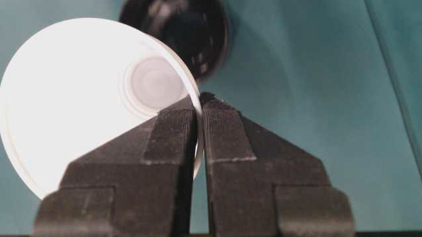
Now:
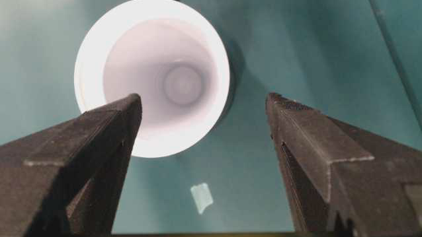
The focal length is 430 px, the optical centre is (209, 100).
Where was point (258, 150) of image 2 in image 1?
[251, 100]
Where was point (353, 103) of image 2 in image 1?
[334, 60]
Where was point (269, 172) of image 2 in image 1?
[260, 118]
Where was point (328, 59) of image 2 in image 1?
[314, 20]
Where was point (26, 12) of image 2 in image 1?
out of view
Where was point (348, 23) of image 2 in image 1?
out of view
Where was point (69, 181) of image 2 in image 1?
on the gripper
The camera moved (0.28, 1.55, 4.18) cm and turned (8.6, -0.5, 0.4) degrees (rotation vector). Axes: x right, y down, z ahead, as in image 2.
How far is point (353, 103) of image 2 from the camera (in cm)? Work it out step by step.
Match in image 1: (334, 60)
Lens distortion: small
Without the rotation = (334, 60) rotated by (-8.6, 0.5, -0.4) degrees = (338, 124)
Disparity in y = 124 - 103 = 21 px
Pixels from centre = 124 - 100 = 24 px
Depth = (focal length * move down - pixels from centre * move ahead) / disparity = (430 * 1.55 - 24 * 4.18) / 21 = (666.5 - 100.32) / 21 = 566.18 / 21 = 27.0 cm
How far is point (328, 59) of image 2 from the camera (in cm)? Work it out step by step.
Match in image 1: (314, 20)
Lens distortion: small
Without the rotation = (314, 20) rotated by (-8.6, 0.5, -0.4) degrees = (316, 85)
Disparity in y = 85 - 59 = 26 px
Pixels from centre = 85 - 100 = -15 px
Depth = (focal length * move down - pixels from centre * move ahead) / disparity = (430 * 1.55 - (-15) * 4.18) / 26 = (666.5 - (-62.7)) / 26 = 729.2 / 26 = 28.0 cm
